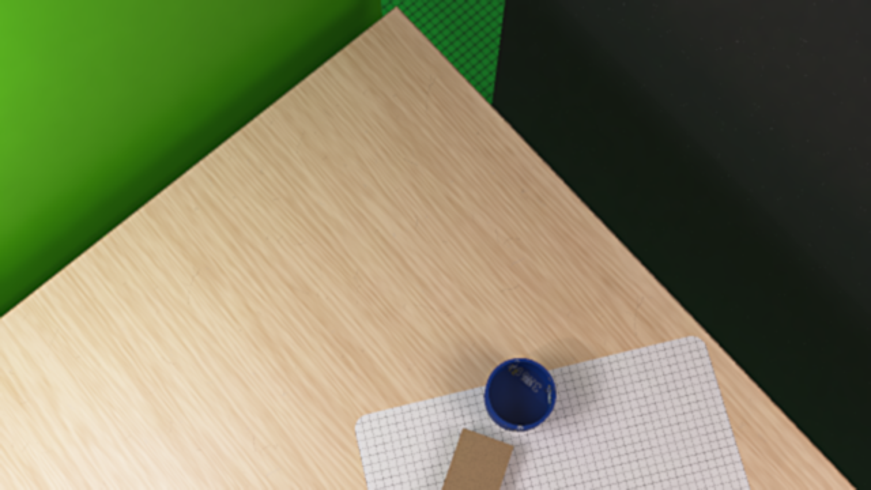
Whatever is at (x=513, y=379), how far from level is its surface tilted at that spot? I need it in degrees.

0 degrees

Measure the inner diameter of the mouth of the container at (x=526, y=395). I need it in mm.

63 mm

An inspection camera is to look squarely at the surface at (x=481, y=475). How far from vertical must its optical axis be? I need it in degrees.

0 degrees

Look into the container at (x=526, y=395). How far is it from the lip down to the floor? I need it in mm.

37 mm

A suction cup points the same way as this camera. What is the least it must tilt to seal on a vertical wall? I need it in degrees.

75 degrees

